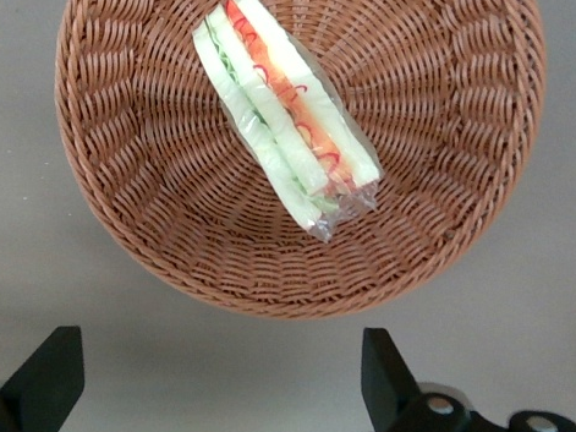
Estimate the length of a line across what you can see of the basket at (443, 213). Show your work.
True size ≈ 29.0 cm
Edges: (56, 100), (542, 100)
Size in the image = 542 - 56 = 486 px
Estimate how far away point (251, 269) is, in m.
0.351
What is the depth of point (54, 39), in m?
0.328
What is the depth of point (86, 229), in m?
0.379
